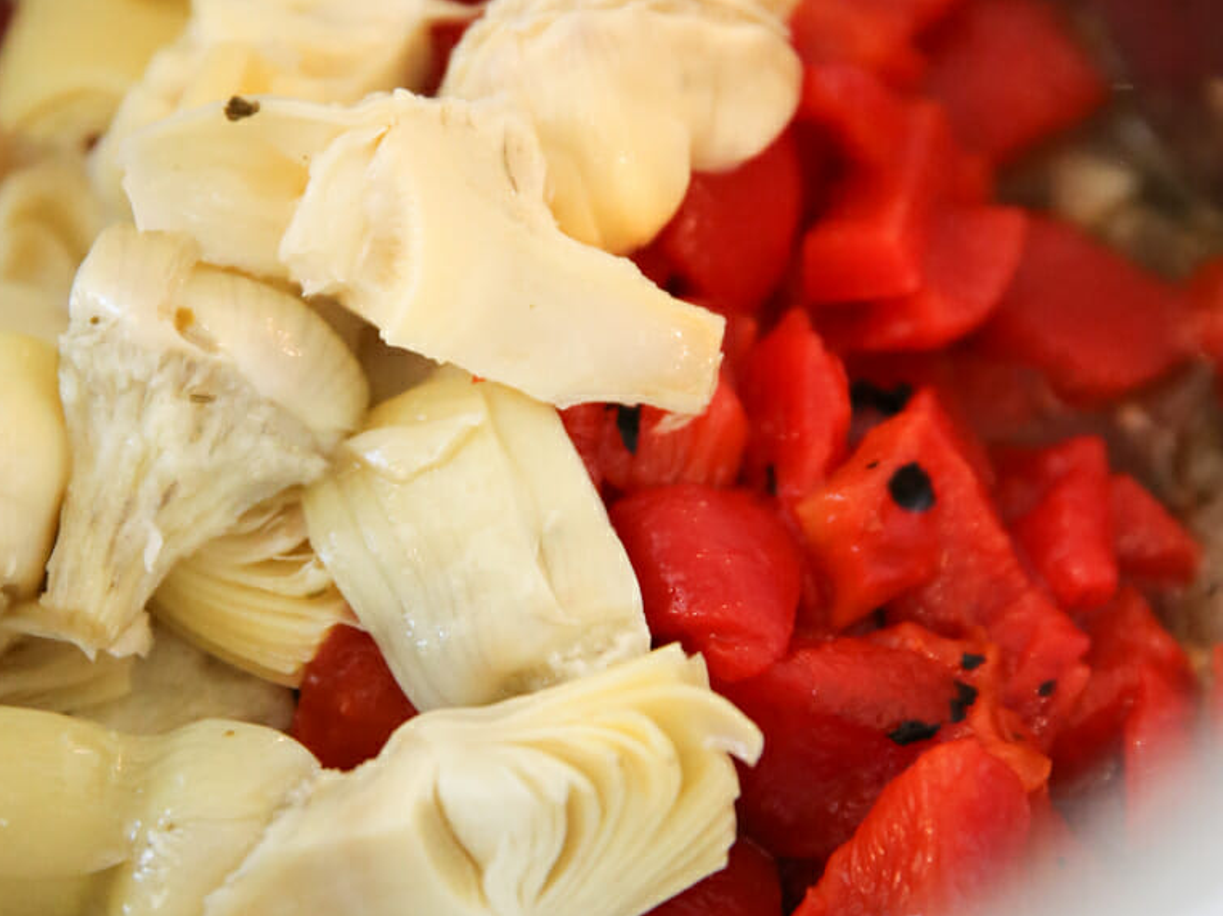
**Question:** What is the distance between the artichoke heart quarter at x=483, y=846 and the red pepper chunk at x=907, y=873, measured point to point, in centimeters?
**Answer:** 2.9 cm.

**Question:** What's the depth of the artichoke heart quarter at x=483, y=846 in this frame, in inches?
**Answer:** 7.1 in.

